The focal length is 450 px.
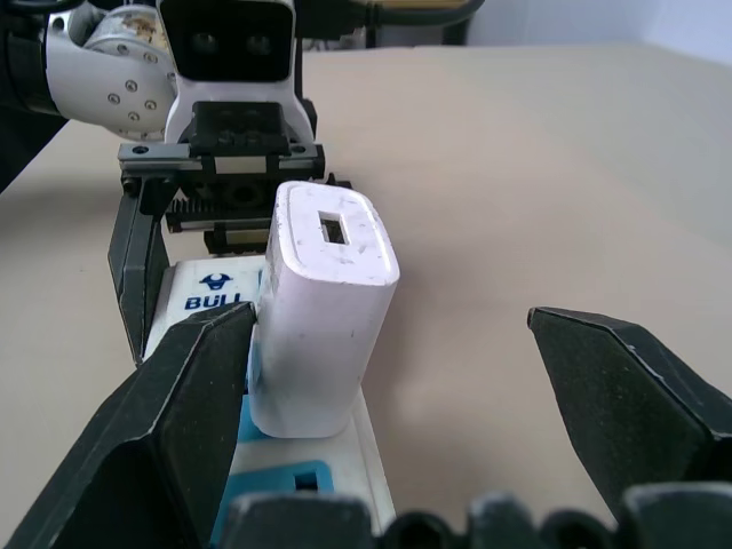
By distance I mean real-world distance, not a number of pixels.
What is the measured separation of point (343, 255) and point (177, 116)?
12.3 centimetres

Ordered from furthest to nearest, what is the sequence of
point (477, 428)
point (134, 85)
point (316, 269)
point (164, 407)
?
point (134, 85)
point (477, 428)
point (316, 269)
point (164, 407)

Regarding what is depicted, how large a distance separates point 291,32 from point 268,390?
0.121 m

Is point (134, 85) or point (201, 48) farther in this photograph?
point (134, 85)

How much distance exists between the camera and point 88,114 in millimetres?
231

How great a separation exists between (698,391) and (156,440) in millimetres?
74

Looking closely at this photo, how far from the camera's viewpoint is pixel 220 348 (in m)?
0.084

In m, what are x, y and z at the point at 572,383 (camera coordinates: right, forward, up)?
(0.041, 0.086, -0.021)

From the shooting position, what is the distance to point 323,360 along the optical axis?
9.2 cm

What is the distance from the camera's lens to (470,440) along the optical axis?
0.140m

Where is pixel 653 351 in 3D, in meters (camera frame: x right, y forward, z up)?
(0.046, 0.070, -0.012)

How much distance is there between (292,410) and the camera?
99 mm

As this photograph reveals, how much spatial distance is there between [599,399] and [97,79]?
0.818ft

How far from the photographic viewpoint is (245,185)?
0.575 feet

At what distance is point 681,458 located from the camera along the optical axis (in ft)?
0.198

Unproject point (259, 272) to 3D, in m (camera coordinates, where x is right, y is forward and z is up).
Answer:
(-0.034, 0.154, 0.000)

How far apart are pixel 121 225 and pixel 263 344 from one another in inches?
3.38

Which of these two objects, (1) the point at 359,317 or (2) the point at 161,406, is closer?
(2) the point at 161,406

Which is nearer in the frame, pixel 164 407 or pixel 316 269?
pixel 164 407

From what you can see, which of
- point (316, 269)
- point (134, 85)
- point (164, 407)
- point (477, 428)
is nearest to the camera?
point (164, 407)

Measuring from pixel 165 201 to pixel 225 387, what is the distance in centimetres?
10.6

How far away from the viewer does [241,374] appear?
98 millimetres

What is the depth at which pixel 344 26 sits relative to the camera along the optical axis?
0.170 m
